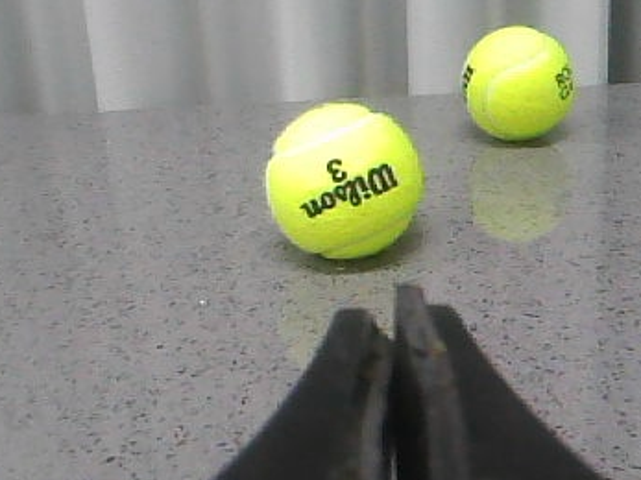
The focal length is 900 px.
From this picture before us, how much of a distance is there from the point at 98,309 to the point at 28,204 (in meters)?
0.149

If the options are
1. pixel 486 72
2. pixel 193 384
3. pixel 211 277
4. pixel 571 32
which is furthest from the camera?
pixel 571 32

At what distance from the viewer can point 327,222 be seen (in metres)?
0.373

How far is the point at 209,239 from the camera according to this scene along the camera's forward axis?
43.9 cm

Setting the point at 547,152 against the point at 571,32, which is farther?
the point at 571,32

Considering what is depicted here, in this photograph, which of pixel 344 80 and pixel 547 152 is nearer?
pixel 547 152

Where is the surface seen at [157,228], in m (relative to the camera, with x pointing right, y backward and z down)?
(-0.080, -0.456, -0.006)

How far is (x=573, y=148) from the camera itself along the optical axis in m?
0.519

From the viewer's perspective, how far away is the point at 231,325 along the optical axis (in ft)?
1.174

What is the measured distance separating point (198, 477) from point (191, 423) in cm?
2.8

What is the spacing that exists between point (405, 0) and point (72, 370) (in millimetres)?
404

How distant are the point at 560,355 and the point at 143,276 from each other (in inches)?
7.31

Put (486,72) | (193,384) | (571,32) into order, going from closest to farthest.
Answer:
(193,384), (486,72), (571,32)

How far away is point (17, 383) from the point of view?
0.334 metres

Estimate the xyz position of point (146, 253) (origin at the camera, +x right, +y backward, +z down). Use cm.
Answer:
(-8.0, -42.9, 0.6)

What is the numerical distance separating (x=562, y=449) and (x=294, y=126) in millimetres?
323

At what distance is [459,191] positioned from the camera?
47.1cm

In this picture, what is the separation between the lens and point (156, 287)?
39.5 centimetres

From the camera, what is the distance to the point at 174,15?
2.188 ft

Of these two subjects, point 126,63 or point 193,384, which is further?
point 126,63

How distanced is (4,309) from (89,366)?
0.227 ft

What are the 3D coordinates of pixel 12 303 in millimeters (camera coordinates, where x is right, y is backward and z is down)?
(-127, -392, 26)

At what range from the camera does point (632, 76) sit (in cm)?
66.1
